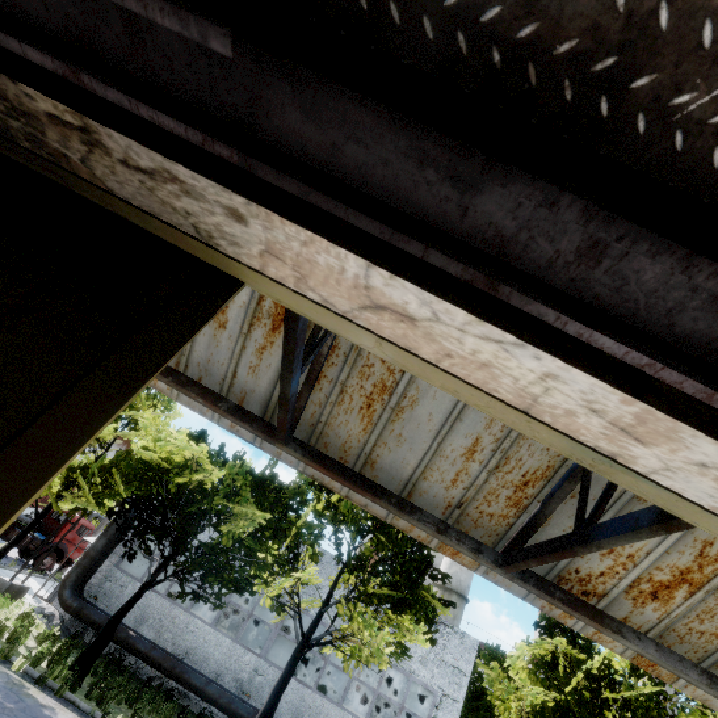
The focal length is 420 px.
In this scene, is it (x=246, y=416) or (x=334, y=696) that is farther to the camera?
(x=334, y=696)

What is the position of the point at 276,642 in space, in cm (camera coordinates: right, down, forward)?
(-551, 1893, 2803)

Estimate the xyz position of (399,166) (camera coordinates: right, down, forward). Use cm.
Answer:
(8, -37, 81)

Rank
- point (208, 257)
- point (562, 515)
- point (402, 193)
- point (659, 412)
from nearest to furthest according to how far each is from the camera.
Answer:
point (402, 193), point (659, 412), point (208, 257), point (562, 515)

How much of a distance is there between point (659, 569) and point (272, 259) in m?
2.53

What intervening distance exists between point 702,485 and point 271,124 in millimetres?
1332

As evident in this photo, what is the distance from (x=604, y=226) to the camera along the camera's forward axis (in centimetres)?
66

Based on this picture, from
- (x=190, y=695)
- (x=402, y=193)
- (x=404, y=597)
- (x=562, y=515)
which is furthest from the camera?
(x=190, y=695)

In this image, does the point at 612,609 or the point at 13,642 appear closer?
the point at 612,609

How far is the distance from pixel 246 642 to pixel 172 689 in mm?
3705

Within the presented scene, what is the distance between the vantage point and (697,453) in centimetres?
98

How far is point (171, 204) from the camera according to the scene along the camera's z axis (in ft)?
3.96

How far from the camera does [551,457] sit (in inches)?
85.6

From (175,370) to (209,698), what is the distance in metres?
19.3

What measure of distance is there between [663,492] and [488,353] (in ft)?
2.03

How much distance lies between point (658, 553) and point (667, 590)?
0.25 metres

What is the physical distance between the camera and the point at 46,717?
9788 mm

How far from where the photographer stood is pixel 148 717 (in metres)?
12.8

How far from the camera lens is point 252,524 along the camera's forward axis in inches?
517

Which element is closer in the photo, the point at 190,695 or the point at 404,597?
the point at 404,597

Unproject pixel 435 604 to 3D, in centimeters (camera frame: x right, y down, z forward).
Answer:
(268, 862, 1466)

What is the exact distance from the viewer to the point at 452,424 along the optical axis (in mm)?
2276

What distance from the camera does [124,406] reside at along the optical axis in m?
1.03
